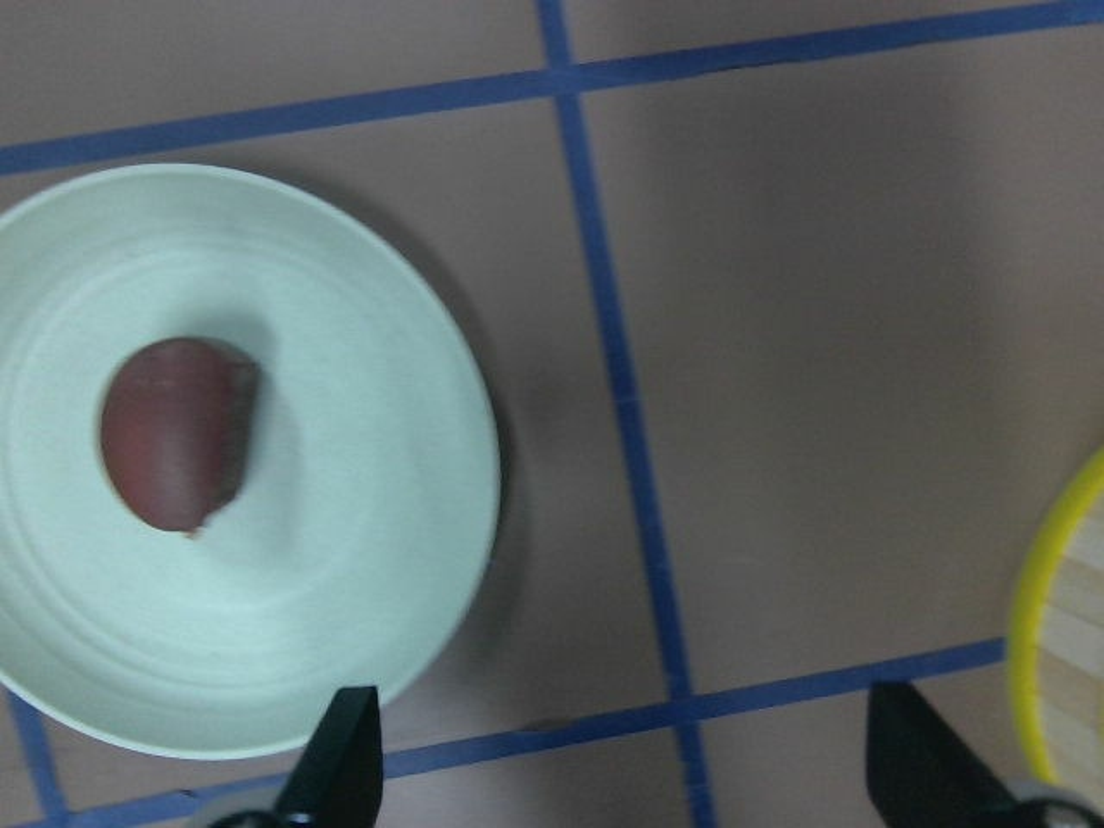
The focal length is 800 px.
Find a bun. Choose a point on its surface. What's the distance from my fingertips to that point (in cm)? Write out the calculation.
Where the fingertips would meet: pixel (618, 704), depth ≈ 16.0 cm
Bun: pixel (178, 435), depth ≈ 25.3 cm
Ahead = object depth - fingertip depth = 25.3 - 16.0 = 9.3 cm
Right of the fingertips ≈ -13.2 cm
Down from the fingertips ≈ -5.2 cm
Distance = sqrt(ahead^2 + right^2 + down^2) = sqrt(9.3^2 + (-13.2)^2 + (-5.2)^2) = 17.0 cm
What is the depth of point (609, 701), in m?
0.298
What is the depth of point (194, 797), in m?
0.296
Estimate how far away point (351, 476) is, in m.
0.280
